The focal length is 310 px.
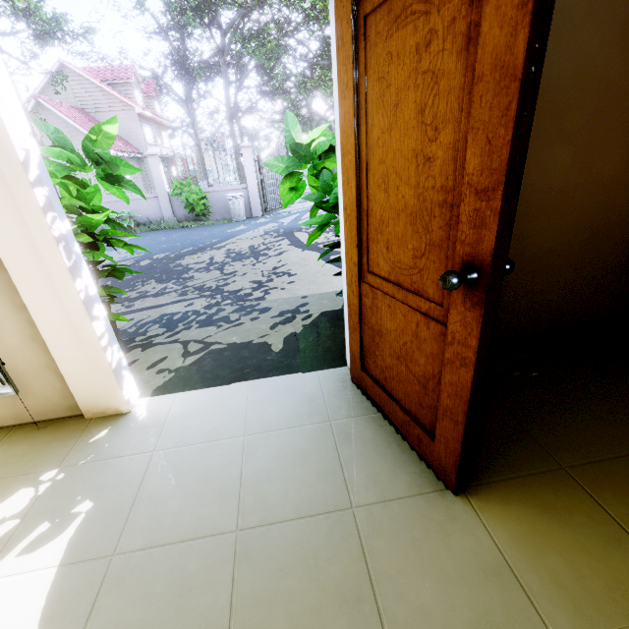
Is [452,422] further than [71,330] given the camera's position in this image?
No

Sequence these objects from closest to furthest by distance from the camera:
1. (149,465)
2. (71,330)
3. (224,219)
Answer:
(149,465) → (71,330) → (224,219)

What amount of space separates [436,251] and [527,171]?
1168 millimetres

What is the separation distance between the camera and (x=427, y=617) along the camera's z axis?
103 cm

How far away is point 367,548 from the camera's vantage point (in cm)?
123

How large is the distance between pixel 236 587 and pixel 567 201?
262cm

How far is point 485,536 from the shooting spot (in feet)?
4.04

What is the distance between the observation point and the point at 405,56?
109 cm

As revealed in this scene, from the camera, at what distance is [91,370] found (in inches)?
75.2

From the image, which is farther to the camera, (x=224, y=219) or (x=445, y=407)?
(x=224, y=219)

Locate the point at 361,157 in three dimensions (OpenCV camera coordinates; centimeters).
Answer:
(22, -73, 146)

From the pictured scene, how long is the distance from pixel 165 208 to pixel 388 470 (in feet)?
42.1

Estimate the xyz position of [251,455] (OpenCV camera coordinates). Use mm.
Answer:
(-337, 750, 1672)

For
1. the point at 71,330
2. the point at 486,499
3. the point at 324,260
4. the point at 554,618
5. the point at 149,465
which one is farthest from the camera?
the point at 324,260

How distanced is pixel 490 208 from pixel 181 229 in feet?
39.0

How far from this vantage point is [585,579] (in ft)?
3.56

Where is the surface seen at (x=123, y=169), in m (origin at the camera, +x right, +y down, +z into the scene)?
(-1.70, -1.29, 2.80)

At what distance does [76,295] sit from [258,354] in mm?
1281

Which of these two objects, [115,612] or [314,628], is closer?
[314,628]

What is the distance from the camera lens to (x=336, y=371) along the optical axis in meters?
2.27

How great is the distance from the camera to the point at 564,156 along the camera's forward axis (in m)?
1.81

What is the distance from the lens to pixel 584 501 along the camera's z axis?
4.32 ft

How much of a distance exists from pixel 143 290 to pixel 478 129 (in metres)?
5.66
